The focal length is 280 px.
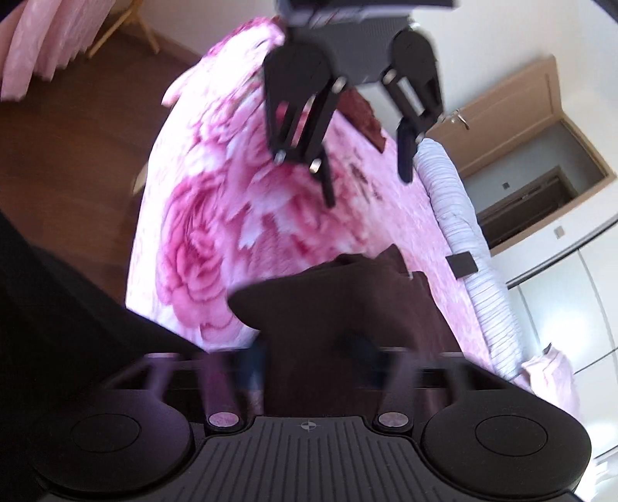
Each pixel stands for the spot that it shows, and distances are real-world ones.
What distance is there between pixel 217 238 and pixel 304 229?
0.286ft

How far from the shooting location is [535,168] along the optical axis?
2.448m

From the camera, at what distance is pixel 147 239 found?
31.4cm

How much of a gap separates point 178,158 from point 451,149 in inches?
85.09

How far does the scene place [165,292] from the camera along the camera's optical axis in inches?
10.17

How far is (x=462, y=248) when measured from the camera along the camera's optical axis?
0.824 meters

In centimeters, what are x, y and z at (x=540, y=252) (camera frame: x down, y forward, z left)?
(-12.5, 174.7, -185.9)

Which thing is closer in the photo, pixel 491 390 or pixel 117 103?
pixel 491 390

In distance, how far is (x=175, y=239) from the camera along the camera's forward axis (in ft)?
0.898

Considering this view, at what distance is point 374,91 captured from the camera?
1.518 meters

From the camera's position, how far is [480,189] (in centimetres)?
293.1

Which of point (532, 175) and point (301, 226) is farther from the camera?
point (532, 175)

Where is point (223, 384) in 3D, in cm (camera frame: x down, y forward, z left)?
(3.1, 7.2, 2.3)

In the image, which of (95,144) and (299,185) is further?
(95,144)

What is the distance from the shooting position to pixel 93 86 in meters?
0.712

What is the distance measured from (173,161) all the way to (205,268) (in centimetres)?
19.6

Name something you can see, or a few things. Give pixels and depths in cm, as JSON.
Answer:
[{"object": "small dark square", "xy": [461, 265], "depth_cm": 74.9}, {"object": "wood floor", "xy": [77, 154], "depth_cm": 61.9}, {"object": "striped white bedsheet", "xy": [482, 278], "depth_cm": 78.2}]

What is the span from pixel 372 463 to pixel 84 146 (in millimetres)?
1012
